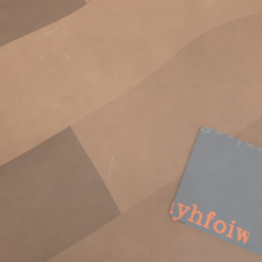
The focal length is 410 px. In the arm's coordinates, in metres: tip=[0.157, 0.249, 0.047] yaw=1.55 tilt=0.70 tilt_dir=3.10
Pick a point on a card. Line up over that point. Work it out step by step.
Card: pixel (247, 196)
Spot straight below the gripper: (120, 204)
Error right in the picture ≈ 0.068 m
Error up in the picture ≈ 0.003 m
Picture right, in the arm's axes = (cos(yaw), sin(yaw)) = (cos(1.55), sin(1.55)) = (0.021, 1.000)
Picture up, in the arm's axes = (-sin(yaw), cos(yaw)) = (-1.000, 0.021)
Move = error right × picture right + error up × picture up = 0.068 × (0.021, 1.000) + 0.003 × (-1.000, 0.021) = (-0.002, 0.068) m
Target = tip + move = (0.157, 0.249) + (-0.002, 0.068) = (0.155, 0.317) m
Length of the move = √((-0.002)² + 0.068²) = 0.068 m
Lined up already (within 0.02 m)? 0.068 ≥ 0.02, so no
